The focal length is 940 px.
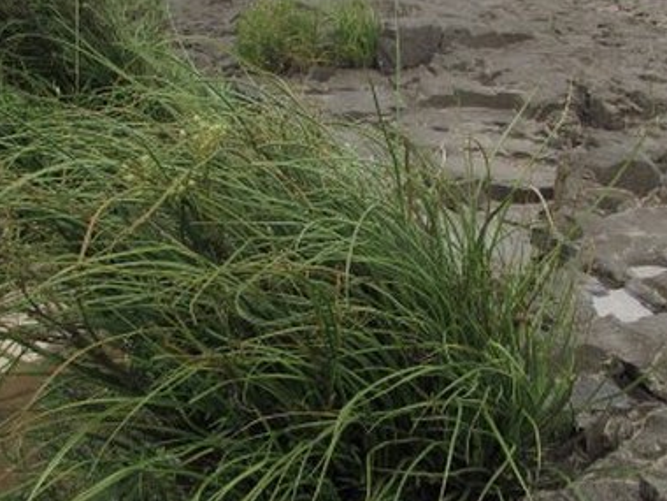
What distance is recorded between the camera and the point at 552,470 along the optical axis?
6.44 feet

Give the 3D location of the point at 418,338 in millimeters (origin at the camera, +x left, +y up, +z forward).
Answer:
(-179, -184, 1951)

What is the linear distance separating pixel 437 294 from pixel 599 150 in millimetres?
3609

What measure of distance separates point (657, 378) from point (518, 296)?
0.70 meters

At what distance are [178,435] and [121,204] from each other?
530 mm

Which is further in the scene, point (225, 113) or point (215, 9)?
point (215, 9)

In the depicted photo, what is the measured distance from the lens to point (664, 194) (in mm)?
4811

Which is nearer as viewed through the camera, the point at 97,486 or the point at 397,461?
the point at 97,486

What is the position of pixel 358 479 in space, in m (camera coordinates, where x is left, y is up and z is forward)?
(-0.05, -0.46, 1.89)

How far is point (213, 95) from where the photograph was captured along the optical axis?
2758mm

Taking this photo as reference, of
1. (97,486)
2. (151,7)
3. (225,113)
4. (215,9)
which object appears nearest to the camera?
(97,486)

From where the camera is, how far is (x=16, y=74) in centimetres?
408

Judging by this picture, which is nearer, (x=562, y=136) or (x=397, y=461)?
(x=397, y=461)

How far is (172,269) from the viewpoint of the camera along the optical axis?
190cm

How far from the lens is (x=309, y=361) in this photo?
1844mm

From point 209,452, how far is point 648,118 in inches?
202

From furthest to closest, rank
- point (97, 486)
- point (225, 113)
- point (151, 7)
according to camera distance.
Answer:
point (151, 7)
point (225, 113)
point (97, 486)

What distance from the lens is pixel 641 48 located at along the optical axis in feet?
29.4

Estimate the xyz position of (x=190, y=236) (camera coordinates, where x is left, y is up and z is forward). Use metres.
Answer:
(0.30, 0.03, 2.00)

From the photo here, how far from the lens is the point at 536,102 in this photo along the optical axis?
6.03m

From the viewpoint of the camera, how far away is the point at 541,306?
2.12 metres

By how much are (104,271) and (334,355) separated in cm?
47

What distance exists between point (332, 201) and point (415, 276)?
0.33 meters
